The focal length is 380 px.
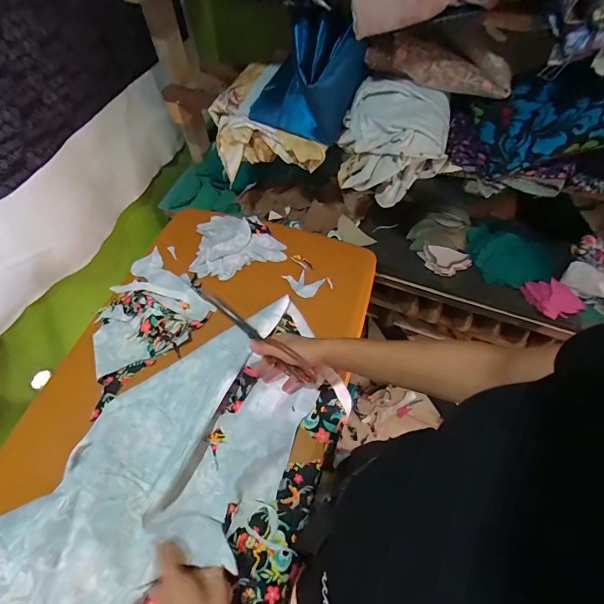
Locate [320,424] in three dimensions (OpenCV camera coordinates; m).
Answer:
(0.029, 0.192, 0.594)

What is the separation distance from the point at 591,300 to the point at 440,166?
18.82 inches

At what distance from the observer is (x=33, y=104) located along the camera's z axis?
2.323ft

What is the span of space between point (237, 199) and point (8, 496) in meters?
0.773

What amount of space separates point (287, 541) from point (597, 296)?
79.7cm

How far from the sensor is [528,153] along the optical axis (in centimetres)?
60.2

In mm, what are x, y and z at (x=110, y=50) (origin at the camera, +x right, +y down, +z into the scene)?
(-407, -536, 809)

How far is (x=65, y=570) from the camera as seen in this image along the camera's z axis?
437 mm

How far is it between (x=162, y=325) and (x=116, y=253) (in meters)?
0.504

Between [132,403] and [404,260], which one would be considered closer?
[132,403]

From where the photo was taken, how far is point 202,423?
55.9 centimetres

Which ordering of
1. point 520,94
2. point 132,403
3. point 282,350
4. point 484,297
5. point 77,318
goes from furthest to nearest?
point 77,318
point 484,297
point 520,94
point 132,403
point 282,350

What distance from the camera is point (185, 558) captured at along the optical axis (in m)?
0.470

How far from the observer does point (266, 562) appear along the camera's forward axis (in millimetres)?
496

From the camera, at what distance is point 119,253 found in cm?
108.6

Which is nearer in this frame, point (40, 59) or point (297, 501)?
point (297, 501)

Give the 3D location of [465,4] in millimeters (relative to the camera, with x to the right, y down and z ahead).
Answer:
(235, -427, 544)

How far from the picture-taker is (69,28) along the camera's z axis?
73.0 centimetres

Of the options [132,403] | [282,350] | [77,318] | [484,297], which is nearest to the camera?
[282,350]

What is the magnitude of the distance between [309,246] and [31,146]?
56.1cm

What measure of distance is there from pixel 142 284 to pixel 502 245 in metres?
0.802

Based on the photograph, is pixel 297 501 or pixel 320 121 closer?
pixel 297 501

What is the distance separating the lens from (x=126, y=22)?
0.807 m
